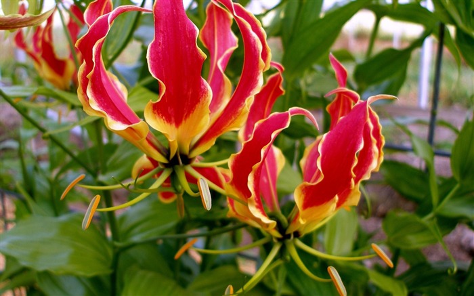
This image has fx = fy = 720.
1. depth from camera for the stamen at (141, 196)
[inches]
13.8 inches.
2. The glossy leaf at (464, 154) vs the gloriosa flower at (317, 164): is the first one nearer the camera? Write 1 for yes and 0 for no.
0
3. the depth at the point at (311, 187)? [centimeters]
34.0 centimeters.
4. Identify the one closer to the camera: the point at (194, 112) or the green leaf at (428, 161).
The point at (194, 112).
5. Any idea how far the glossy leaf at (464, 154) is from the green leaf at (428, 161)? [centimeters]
2.2 centimeters.
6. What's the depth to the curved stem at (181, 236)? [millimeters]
383 millimeters.
